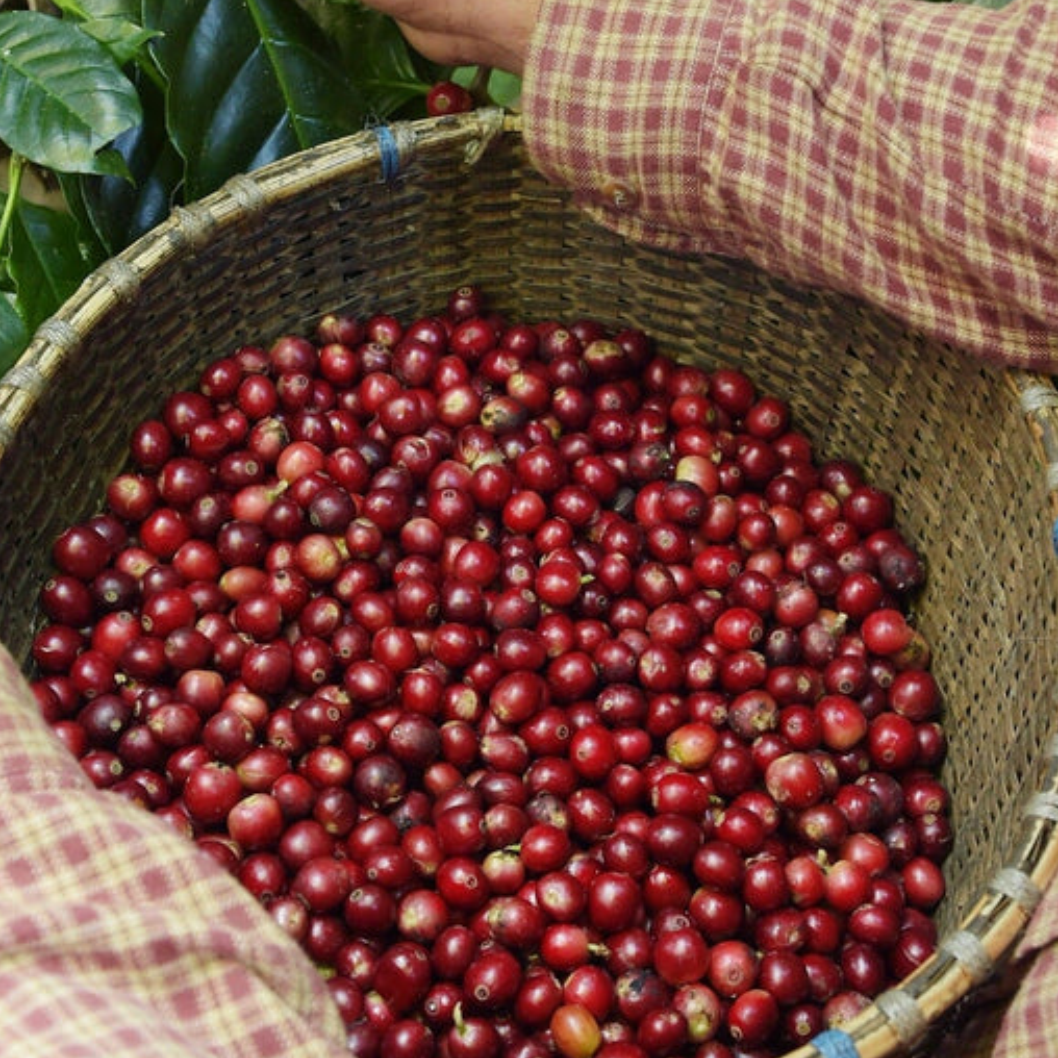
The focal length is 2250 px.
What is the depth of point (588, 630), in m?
0.77
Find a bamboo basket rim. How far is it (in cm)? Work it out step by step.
Pixel: (904, 996)
Edges: (111, 261), (990, 971)
Size in the image = sqrt((990 - 111)**2 + (971 - 261)**2) = 1130 px
True size ~ 31.5 cm
Depth = focal length * true size / size in the image = 2250 * 31.5 / 1130 = 62.7 cm
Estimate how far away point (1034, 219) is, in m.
0.66
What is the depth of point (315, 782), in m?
0.74
